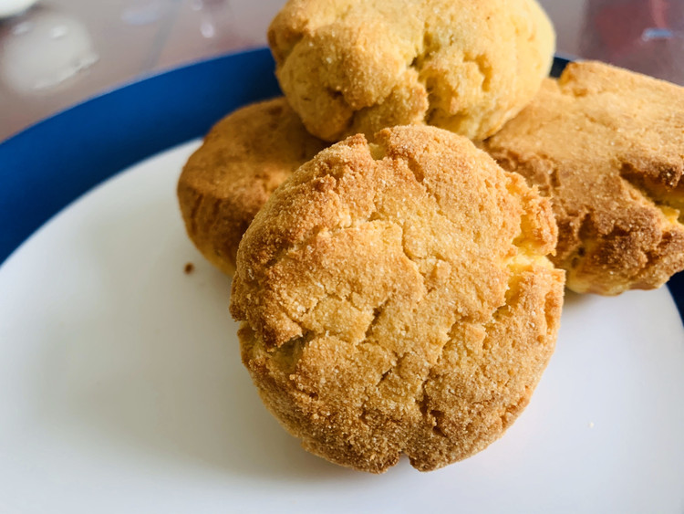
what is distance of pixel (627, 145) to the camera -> ~7.7 inches
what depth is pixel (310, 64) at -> ~7.6 inches
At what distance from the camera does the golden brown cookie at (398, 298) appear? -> ~6.7 inches
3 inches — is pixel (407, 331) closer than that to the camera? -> no
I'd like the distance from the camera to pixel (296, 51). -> ~7.8 inches
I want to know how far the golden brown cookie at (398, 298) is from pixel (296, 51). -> ~2.4 inches
